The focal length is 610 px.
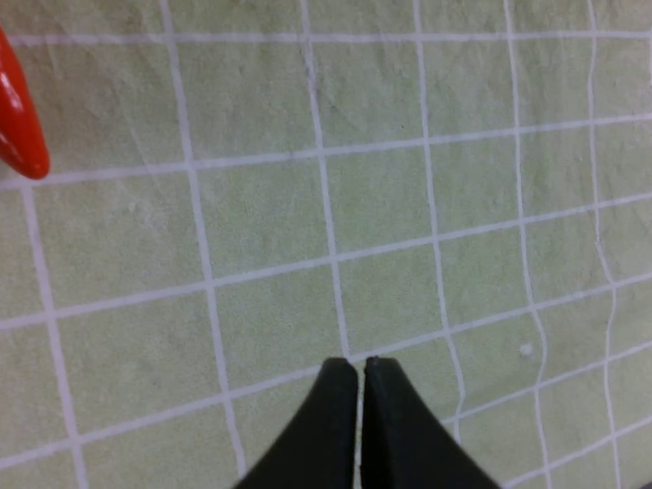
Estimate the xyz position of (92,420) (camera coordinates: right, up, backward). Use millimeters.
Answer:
(-72, -54, -192)

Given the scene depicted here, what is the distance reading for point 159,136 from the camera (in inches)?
7.76

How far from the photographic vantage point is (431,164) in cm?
24.5

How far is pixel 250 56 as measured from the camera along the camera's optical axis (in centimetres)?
20.9

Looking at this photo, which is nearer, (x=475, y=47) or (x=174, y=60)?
(x=174, y=60)

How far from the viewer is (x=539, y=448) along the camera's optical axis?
0.280 m

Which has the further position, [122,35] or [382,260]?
[382,260]

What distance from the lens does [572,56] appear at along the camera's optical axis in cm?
27.7

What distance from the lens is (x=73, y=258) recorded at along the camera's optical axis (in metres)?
0.188

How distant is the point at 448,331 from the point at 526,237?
5.7cm

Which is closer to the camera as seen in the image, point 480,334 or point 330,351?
point 330,351

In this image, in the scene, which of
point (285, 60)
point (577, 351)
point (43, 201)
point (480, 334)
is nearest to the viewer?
point (43, 201)

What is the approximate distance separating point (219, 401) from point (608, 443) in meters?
0.206

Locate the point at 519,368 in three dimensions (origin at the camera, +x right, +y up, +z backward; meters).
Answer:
(0.087, -0.056, -0.272)

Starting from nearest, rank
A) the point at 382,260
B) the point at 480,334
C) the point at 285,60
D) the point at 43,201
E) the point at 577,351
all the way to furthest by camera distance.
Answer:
the point at 43,201 < the point at 285,60 < the point at 382,260 < the point at 480,334 < the point at 577,351

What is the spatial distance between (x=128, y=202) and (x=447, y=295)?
130mm

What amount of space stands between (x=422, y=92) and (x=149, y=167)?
0.109 m

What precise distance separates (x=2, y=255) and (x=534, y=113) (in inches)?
8.41

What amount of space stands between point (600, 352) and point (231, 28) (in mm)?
226

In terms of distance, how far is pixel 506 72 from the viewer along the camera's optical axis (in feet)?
0.852

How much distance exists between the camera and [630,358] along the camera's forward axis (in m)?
0.307

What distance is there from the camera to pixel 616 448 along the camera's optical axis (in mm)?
305

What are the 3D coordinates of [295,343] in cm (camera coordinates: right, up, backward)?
(-1.1, -3.6, -22.2)
